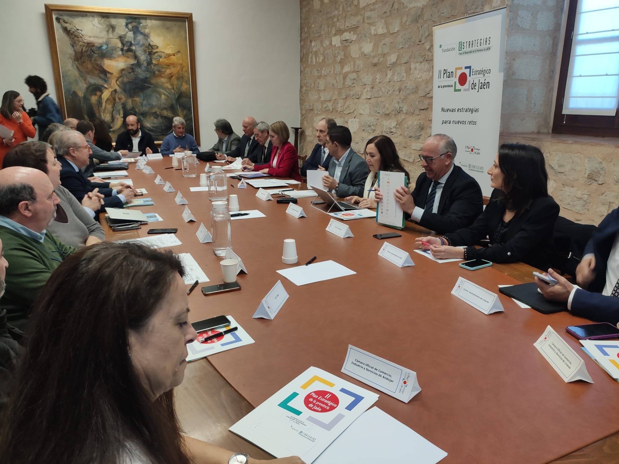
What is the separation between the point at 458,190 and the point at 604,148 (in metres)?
1.19

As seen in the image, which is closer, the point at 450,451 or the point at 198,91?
the point at 450,451

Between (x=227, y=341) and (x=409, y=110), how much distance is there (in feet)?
14.5

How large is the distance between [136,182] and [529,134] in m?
3.74

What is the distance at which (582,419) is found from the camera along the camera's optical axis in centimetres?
103

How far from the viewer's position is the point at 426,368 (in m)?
1.23

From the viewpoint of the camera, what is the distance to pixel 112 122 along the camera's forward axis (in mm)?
7090

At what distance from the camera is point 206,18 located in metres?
7.42

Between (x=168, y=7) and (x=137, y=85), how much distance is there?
137 centimetres

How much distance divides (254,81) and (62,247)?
6438mm

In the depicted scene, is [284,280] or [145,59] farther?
[145,59]

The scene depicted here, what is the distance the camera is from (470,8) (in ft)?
13.6

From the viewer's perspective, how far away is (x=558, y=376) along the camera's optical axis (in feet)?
3.93

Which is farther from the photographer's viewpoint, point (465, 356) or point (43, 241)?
point (43, 241)

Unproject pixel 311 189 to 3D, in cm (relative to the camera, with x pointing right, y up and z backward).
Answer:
(2, 38, -394)

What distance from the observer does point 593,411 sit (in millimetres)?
1064

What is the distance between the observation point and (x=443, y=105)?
4.44 m

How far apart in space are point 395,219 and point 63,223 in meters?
1.97

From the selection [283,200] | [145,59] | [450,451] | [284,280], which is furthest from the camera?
[145,59]

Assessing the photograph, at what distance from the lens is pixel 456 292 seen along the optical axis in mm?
1728

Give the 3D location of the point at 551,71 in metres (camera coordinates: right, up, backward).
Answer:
(2.12, 1.40, -3.87)

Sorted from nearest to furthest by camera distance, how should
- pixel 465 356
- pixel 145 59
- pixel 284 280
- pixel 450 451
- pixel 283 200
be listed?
pixel 450 451 < pixel 465 356 < pixel 284 280 < pixel 283 200 < pixel 145 59

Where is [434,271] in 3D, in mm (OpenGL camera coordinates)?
(564, -177, -1996)
